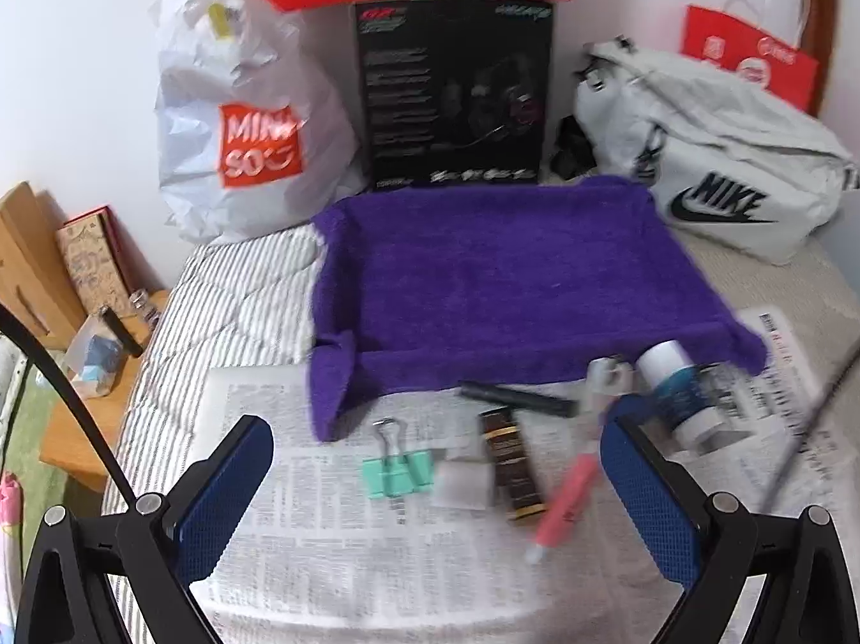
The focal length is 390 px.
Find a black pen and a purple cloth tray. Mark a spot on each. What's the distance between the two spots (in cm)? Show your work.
Black pen: pixel (518, 397), depth: about 24.7 cm
Purple cloth tray: pixel (496, 279), depth: about 34.2 cm
Difference in the image plane: about 8.3 cm
Depth difference = 34.2 - 24.7 = 9.5 cm
Straight-line distance = sqrt(difference in the image plane^2 + depth difference^2) = sqrt(8.3^2 + 9.5^2) = 12.6 cm
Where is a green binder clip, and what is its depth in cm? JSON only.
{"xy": [395, 474], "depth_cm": 22.0}
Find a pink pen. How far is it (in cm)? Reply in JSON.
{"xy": [566, 505], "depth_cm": 19.8}
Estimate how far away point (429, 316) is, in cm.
31.5
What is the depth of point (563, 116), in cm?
49.0
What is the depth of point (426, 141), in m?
0.414
